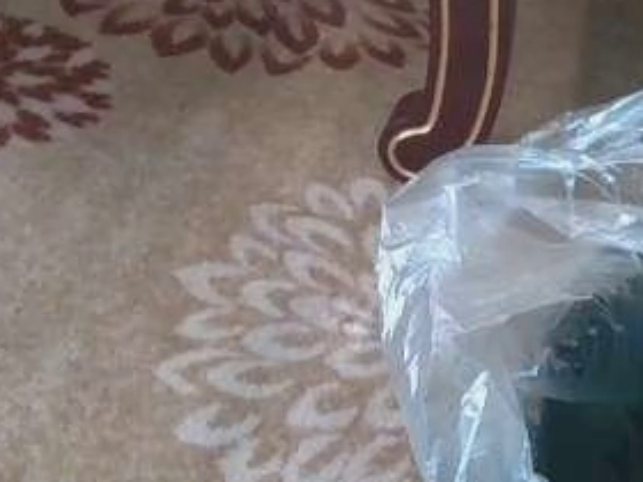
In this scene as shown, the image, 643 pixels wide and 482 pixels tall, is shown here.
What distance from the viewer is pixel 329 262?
758mm

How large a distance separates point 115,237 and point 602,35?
0.689 metres

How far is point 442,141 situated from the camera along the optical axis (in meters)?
0.814

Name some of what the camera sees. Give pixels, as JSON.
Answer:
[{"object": "liner bag", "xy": [487, 290]}]

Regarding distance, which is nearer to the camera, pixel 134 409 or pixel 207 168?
pixel 134 409

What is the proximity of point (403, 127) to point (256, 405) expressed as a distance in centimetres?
31.2

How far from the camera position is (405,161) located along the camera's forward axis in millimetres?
835

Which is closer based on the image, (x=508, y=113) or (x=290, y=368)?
(x=290, y=368)

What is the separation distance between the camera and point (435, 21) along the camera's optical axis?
76.2 centimetres

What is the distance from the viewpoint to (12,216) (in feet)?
2.475

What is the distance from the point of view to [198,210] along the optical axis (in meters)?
0.787

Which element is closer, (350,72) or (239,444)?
(239,444)

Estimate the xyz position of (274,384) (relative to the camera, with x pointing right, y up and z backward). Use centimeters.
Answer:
(-3.3, -10.4, -65.7)

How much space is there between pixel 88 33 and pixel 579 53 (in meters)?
0.553

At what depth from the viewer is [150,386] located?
2.112 feet

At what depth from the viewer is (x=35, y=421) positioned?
24.11 inches

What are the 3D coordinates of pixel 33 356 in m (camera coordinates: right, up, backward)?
(-0.196, -0.081, -0.651)

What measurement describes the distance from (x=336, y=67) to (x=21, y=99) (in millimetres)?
310
